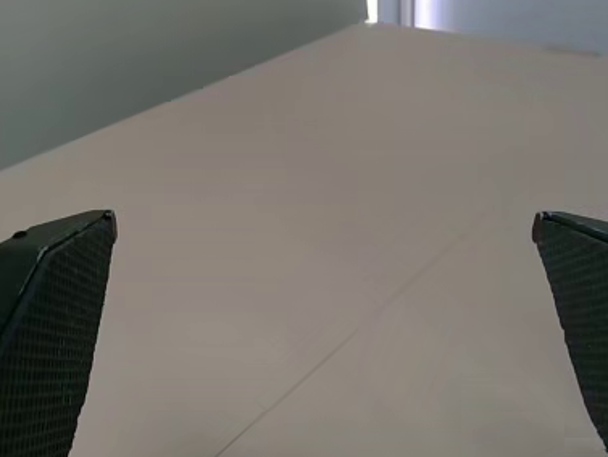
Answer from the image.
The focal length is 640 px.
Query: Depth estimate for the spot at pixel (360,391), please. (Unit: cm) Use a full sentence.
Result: The spot at pixel (360,391) sits 33.4 centimetres from the camera.
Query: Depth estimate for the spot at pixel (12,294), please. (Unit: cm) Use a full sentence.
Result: The spot at pixel (12,294) sits 6.7 centimetres from the camera.
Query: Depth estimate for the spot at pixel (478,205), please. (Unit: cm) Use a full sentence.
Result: The spot at pixel (478,205) sits 47.0 centimetres from the camera.
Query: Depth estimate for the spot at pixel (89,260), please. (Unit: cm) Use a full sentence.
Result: The spot at pixel (89,260) sits 8.8 centimetres from the camera.
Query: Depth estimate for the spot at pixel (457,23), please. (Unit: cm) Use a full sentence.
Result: The spot at pixel (457,23) sits 99.4 centimetres from the camera.
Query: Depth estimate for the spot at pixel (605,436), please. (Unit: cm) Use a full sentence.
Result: The spot at pixel (605,436) sits 8.9 centimetres from the camera.
